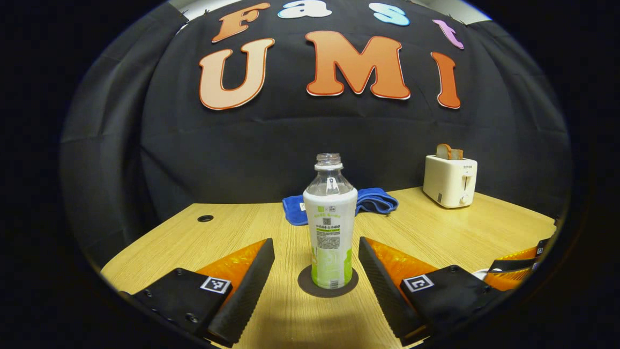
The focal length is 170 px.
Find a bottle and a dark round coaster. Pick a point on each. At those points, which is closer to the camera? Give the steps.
Bottle: at (329, 194), depth ≈ 15.4 cm
Dark round coaster: at (305, 283), depth ≈ 19.5 cm
Depths: 15.4 < 19.5
Answer: bottle
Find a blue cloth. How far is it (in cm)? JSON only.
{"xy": [376, 201], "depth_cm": 43.1}
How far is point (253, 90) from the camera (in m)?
0.45
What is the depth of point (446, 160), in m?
0.39
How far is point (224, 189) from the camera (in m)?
0.53
